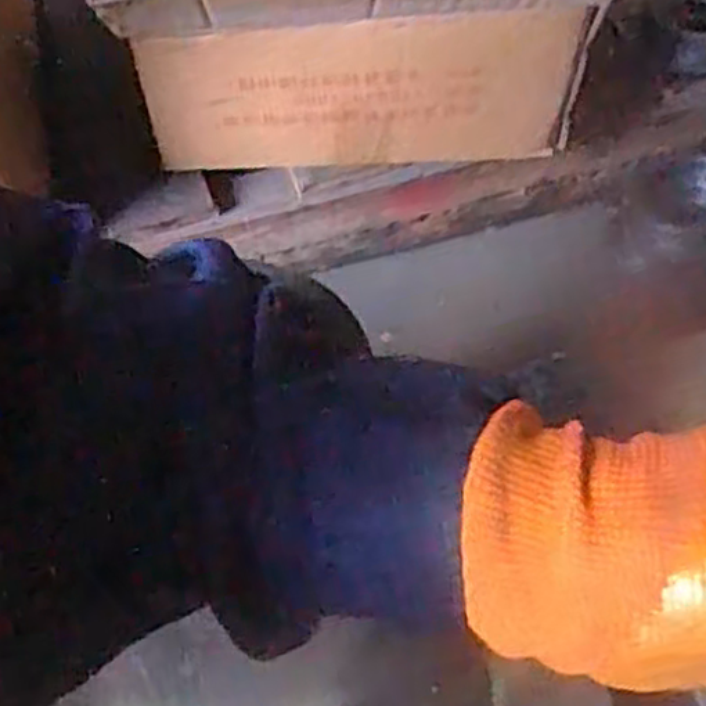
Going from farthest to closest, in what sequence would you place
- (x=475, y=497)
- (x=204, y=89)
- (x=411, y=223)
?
(x=411, y=223) → (x=204, y=89) → (x=475, y=497)

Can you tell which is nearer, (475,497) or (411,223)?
(475,497)

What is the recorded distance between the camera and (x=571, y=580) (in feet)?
0.756

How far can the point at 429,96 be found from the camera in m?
0.676

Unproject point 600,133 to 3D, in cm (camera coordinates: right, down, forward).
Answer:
(20.3, -18.3, 79.8)

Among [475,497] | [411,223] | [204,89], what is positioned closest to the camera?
[475,497]

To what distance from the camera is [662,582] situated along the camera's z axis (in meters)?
0.224

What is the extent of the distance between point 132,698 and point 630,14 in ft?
2.184

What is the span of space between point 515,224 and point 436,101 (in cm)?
24.8

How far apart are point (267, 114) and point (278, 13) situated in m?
0.114

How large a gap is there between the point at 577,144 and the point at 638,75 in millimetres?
71

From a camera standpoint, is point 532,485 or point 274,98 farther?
point 274,98

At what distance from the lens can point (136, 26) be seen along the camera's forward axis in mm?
560

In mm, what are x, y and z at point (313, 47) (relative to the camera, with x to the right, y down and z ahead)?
(-27, -205, 625)

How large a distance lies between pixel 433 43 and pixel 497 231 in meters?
0.308

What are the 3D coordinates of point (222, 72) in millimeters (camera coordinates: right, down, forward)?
(-91, -195, 646)

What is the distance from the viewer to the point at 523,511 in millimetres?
233

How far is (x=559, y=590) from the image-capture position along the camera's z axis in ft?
0.761

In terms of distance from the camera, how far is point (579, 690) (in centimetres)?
71.4

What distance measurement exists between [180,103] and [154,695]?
1.448 ft

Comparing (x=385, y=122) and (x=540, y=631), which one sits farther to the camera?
(x=385, y=122)

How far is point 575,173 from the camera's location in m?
0.845

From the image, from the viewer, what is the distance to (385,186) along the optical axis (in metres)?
0.767
